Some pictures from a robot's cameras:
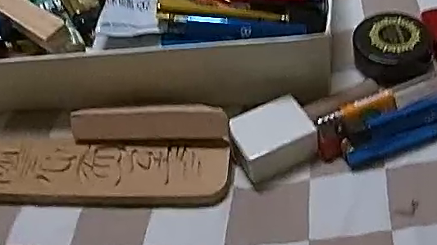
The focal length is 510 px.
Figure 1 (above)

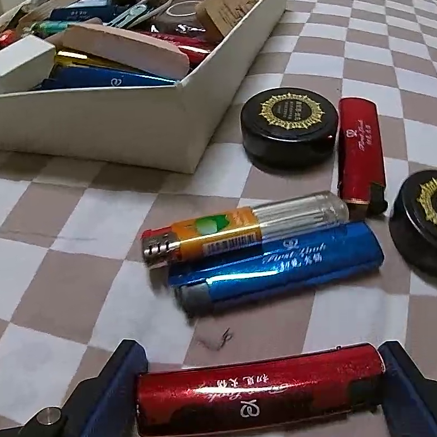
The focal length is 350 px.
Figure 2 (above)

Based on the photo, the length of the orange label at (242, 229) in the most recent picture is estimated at 3 centimetres.
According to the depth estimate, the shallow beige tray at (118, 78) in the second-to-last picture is 28 centimetres from the camera.
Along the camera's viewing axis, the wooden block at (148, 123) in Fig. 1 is 27 centimetres out.
